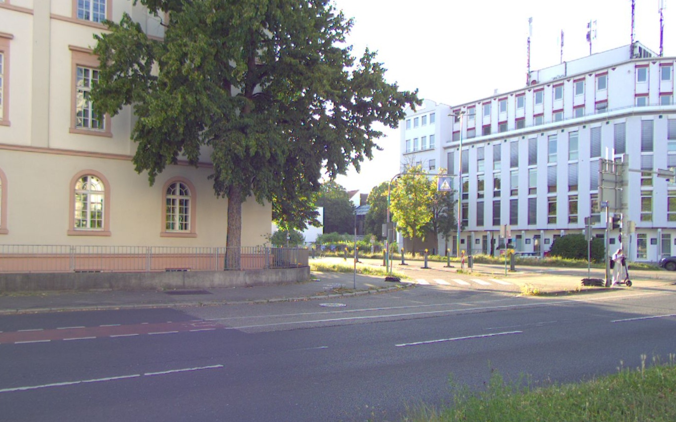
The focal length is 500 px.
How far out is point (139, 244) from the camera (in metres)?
19.4

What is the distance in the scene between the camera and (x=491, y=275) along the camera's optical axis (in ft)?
93.6

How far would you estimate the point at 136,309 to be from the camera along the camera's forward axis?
1133 cm

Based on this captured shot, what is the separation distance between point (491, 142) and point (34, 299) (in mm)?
64588

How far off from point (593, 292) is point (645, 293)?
167 centimetres

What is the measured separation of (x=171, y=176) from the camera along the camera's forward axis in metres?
20.3

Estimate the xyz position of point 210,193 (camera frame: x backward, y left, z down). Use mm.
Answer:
(-21321, 5605, -746)

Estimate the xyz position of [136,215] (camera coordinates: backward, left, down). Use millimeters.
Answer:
(-19406, 8195, 158)

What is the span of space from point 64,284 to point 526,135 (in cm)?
6140

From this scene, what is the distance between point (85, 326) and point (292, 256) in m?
12.4

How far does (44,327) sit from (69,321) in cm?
75

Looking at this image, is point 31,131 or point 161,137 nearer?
point 161,137

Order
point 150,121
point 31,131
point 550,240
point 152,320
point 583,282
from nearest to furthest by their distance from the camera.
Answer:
1. point 152,320
2. point 150,121
3. point 31,131
4. point 583,282
5. point 550,240

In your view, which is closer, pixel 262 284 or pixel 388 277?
pixel 262 284

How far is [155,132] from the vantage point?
1531cm

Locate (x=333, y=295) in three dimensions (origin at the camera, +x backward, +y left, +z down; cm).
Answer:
(-1631, 18, 268)

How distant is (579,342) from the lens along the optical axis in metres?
8.01

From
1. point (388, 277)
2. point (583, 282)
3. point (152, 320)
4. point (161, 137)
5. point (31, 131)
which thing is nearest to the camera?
point (152, 320)

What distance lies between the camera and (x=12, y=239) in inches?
662

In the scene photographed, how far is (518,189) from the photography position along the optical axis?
65.9 metres

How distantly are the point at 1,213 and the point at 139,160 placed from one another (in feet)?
17.1

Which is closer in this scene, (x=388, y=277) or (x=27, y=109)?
(x=27, y=109)

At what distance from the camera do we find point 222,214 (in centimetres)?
2153
